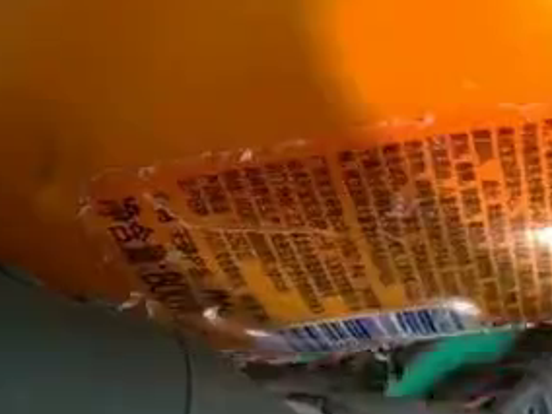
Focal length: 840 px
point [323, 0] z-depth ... 10.5 centimeters
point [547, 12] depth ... 9.9 centimeters
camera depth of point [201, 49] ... 11.1 centimeters
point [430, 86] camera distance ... 10.4 centimeters
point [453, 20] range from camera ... 10.2 centimeters
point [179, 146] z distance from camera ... 11.4 centimeters
